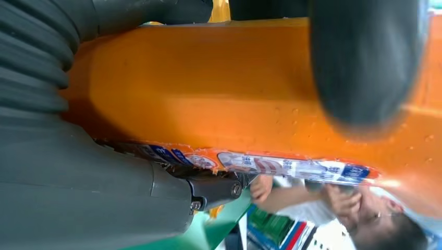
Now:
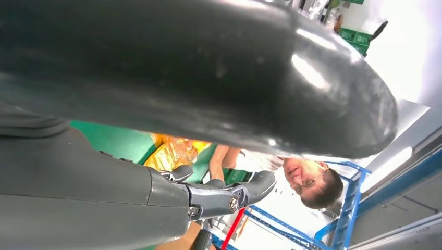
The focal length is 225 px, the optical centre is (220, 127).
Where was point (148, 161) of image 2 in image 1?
hidden
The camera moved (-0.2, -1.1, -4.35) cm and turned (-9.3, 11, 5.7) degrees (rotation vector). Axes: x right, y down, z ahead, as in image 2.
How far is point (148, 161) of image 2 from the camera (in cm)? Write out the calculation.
Match in image 1: hidden, so can't triangulate
Estimated depth ≈ 49.9 cm
